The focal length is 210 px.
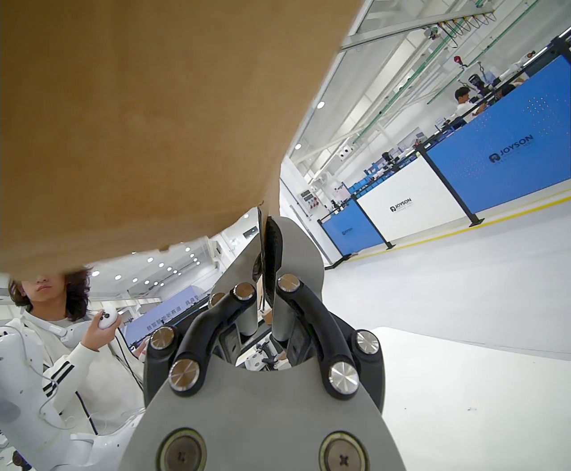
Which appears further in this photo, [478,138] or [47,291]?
[478,138]

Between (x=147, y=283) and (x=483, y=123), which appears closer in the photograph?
(x=483, y=123)

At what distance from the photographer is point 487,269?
61.18 inches

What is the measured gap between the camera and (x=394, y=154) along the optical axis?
15.292ft

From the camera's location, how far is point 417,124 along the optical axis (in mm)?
4219

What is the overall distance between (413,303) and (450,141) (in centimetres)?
190.0

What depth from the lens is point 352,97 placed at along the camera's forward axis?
4.646m

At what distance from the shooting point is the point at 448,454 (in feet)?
0.893

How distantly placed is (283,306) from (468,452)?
425mm

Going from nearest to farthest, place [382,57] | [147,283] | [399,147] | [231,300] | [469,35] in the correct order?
[231,300]
[469,35]
[382,57]
[399,147]
[147,283]

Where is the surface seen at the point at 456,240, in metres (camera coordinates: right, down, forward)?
(2.137, 0.078, 2.324)

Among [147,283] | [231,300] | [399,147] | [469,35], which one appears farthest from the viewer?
[147,283]

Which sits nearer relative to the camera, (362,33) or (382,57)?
(362,33)

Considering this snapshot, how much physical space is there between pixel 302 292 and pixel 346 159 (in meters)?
6.193

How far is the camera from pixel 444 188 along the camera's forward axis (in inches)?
100.63

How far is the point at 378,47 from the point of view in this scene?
148.77 inches

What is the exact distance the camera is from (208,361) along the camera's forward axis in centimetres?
6.5

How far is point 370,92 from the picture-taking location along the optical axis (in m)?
4.762

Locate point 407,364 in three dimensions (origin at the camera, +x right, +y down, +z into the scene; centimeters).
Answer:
(32.1, 30.3, 47.9)

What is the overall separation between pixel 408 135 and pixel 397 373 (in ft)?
17.254

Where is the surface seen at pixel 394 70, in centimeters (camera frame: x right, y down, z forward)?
(264.4, -345.9, 421.6)

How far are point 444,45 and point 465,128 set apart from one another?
108.20 inches

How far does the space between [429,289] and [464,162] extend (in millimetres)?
1575
